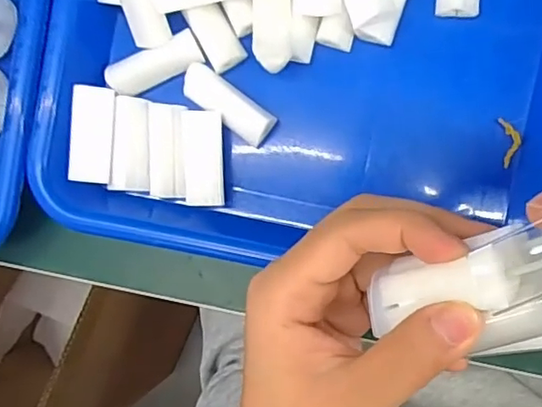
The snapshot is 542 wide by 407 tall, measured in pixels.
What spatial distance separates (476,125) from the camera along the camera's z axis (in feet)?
0.912

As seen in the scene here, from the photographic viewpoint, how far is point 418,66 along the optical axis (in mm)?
284

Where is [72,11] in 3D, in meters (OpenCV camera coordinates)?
(-0.090, -0.089, 0.288)

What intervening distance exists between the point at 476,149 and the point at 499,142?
12 millimetres

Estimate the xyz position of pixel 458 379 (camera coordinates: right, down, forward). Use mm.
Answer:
(130, 122, 374)

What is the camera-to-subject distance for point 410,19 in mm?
284

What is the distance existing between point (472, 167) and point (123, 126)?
17.2cm

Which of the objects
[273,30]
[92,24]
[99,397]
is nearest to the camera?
[273,30]

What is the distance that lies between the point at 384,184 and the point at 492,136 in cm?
5.9

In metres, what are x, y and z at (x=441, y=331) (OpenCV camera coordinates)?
(0.053, 0.039, 0.167)

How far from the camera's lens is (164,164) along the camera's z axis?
0.943 ft

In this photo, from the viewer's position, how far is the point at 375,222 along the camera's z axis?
0.182 m

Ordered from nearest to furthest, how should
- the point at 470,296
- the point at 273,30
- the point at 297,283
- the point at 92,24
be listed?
the point at 470,296 < the point at 297,283 < the point at 273,30 < the point at 92,24

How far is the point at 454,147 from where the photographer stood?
0.920ft

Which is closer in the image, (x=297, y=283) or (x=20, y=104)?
(x=297, y=283)

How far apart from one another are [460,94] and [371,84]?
0.147ft

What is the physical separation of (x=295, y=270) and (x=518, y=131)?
152 mm

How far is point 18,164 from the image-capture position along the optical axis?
28.7 cm

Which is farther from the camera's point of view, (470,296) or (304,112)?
(304,112)

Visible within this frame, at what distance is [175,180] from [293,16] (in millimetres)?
96

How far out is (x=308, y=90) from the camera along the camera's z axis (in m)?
0.291

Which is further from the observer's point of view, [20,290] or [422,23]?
[20,290]

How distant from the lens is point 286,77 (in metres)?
0.290
